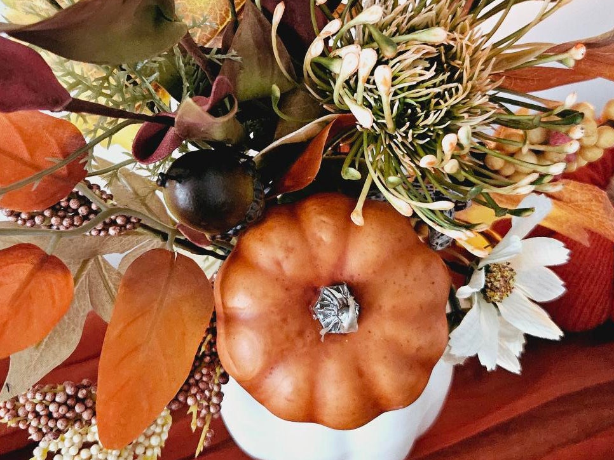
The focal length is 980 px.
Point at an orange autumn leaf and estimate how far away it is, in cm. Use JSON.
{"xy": [149, 344], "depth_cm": 48.4}
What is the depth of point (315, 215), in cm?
50.7
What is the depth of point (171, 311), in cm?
49.5
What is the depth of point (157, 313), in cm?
49.2
